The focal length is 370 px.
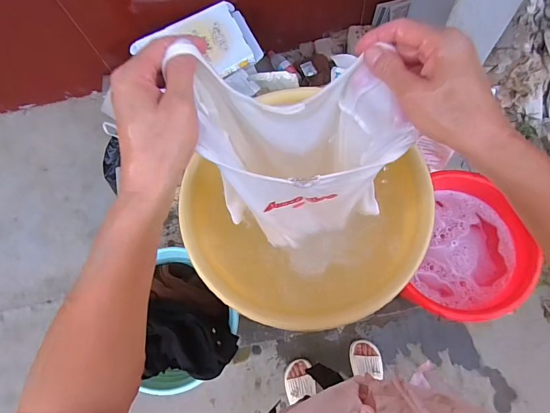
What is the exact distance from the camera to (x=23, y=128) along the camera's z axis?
176.4 centimetres

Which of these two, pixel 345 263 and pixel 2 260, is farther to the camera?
pixel 2 260

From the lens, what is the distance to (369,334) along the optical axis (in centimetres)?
142.8

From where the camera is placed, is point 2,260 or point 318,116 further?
point 2,260

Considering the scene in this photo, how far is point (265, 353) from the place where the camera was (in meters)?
1.437

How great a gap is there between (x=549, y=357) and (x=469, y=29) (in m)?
1.203

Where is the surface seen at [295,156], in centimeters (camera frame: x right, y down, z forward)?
(2.7, -6.8, 50.3)

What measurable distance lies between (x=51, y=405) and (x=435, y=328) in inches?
55.67

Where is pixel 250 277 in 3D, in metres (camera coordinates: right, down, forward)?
(-0.038, 0.113, 0.592)

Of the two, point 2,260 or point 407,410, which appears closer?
point 407,410

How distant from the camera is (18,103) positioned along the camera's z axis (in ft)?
6.025

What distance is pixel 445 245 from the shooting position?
2.926 feet

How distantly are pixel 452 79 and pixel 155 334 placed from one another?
861mm

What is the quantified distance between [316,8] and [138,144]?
1685 mm

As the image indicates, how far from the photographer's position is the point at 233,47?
1409 mm

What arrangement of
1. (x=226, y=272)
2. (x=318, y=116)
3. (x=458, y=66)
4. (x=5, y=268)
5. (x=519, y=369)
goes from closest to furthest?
1. (x=458, y=66)
2. (x=318, y=116)
3. (x=226, y=272)
4. (x=519, y=369)
5. (x=5, y=268)

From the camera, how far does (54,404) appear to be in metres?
0.293

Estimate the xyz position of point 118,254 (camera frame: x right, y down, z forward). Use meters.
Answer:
(-0.125, 0.039, 0.297)

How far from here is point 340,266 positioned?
601 millimetres

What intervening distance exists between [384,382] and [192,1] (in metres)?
1.541

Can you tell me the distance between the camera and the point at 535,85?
156.2cm

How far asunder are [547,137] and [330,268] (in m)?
1.545

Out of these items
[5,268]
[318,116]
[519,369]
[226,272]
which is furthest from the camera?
[5,268]
